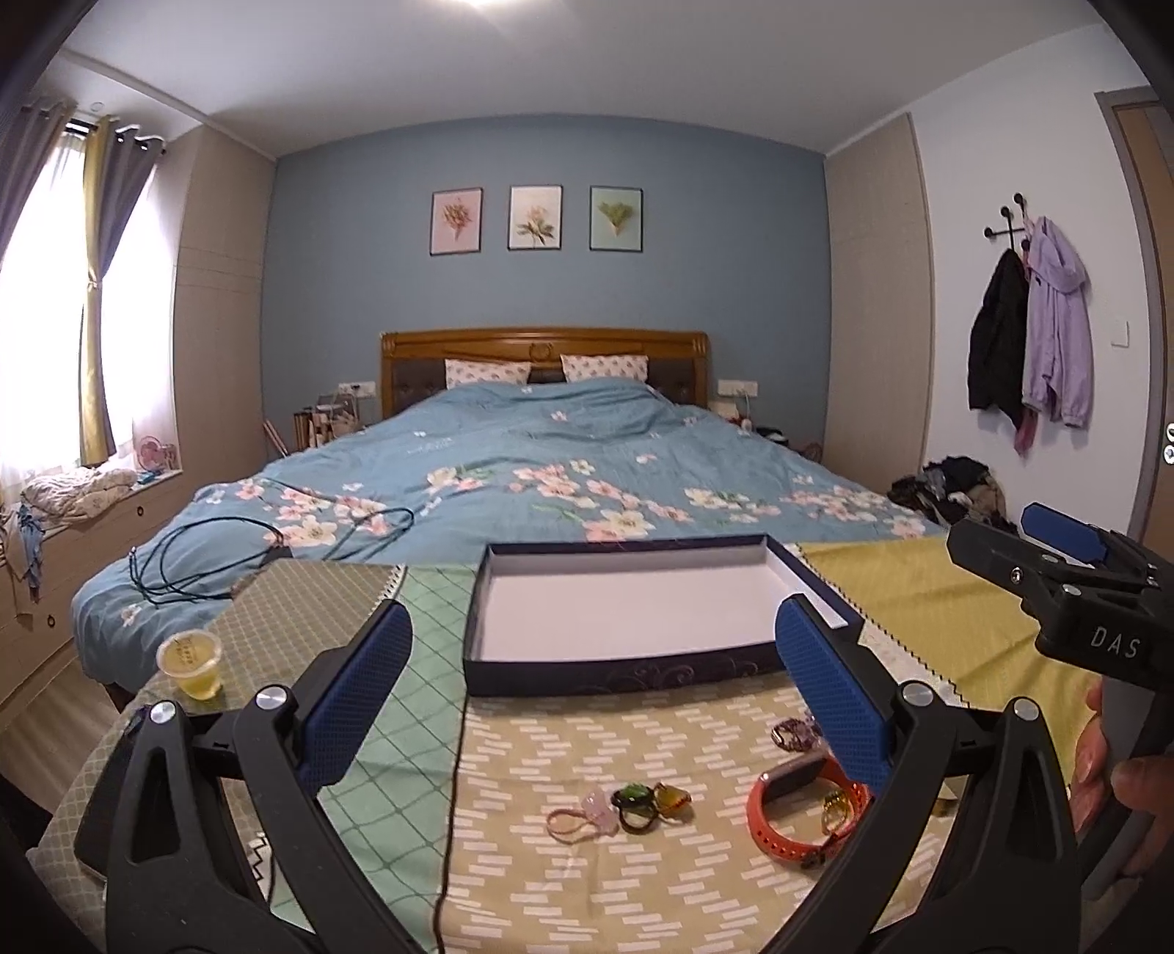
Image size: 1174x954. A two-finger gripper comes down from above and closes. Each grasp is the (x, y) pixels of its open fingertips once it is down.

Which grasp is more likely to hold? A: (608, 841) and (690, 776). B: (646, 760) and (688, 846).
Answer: B

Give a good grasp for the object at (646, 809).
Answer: [[644, 770], [653, 840]]

